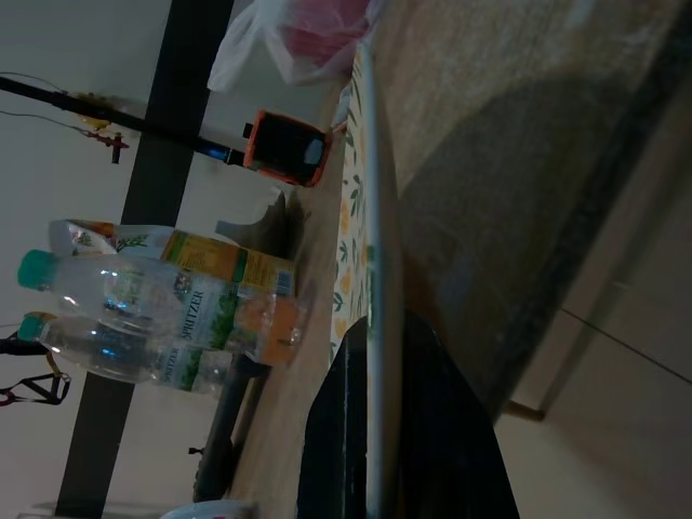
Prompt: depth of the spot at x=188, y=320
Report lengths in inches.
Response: 12.6 inches

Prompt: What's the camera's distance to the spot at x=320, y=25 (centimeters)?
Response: 41.4 centimeters

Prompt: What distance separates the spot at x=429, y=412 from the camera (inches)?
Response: 2.6 inches

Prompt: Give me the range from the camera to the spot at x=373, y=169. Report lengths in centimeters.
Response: 7.8 centimeters

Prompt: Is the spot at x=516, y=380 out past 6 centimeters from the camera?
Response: yes

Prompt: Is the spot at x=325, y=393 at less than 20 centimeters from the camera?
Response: yes

